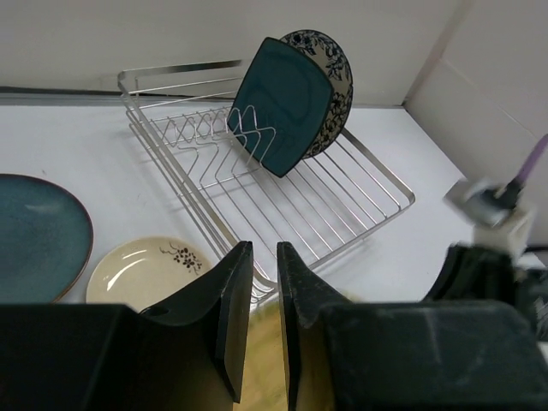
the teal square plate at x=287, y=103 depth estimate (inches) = 20.7
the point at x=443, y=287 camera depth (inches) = 11.7
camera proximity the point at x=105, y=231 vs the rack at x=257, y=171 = point at x=105, y=231
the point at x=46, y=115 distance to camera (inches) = 21.0
